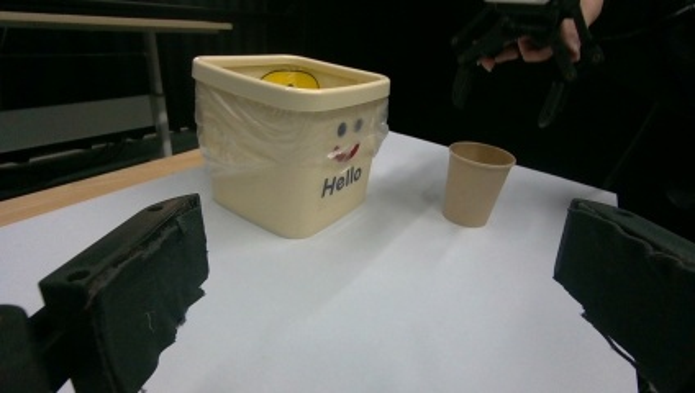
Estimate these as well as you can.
* **the cup located at (474, 197) depth from viewpoint (mm):** 385
* **gripper opening for the cup located at (474, 197) (mm):** 54
